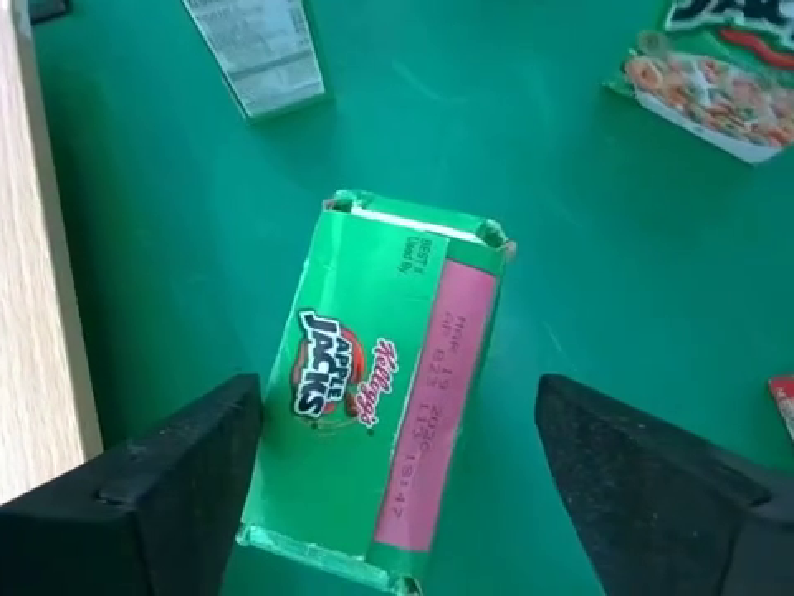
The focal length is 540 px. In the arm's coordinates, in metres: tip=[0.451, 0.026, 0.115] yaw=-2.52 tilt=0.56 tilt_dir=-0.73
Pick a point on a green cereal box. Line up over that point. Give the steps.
Green cereal box: pixel (382, 348)
Going straight down, the gripper lands at: (401, 396)
Gap right in the picture ≈ -0.004 m
Gap up in the picture ≈ 0.009 m
Picture right, in the arm's axes = (cos(yaw), sin(yaw)) = (cos(-2.52), sin(-2.52)) = (-0.813, -0.582)
Picture up, in the arm's axes = (-sin(yaw), cos(yaw)) = (0.582, -0.813)
Move = gap right × picture right + gap up × picture up = -0.004 × (-0.813, -0.582) + 0.009 × (0.582, -0.813) = (0.008, -0.005) m
New position = tip + move = (0.451, 0.026) + (0.008, -0.005) = (0.459, 0.021) m
Distance to move = √(0.008² + (-0.005)²) = 0.009 m
Lined up to begin with (within 0.02 m)? 0.009 < 0.02, so yes
